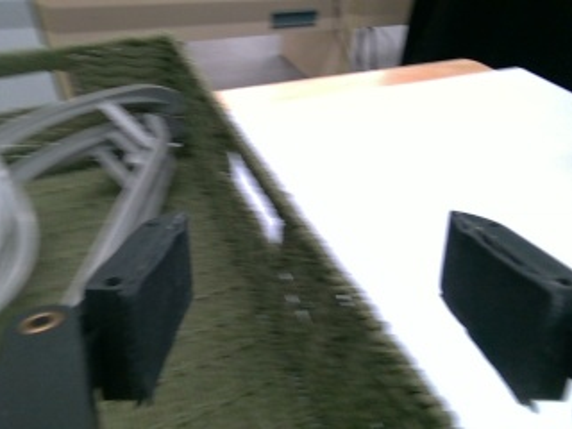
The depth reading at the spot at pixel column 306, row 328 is 20 cm.
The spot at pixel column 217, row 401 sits 22 cm from the camera.
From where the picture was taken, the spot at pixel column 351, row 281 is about 15 cm away.
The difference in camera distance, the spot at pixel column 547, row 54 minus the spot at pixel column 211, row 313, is 80 cm.
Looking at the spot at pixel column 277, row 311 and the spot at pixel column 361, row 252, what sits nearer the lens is the spot at pixel column 277, row 311.
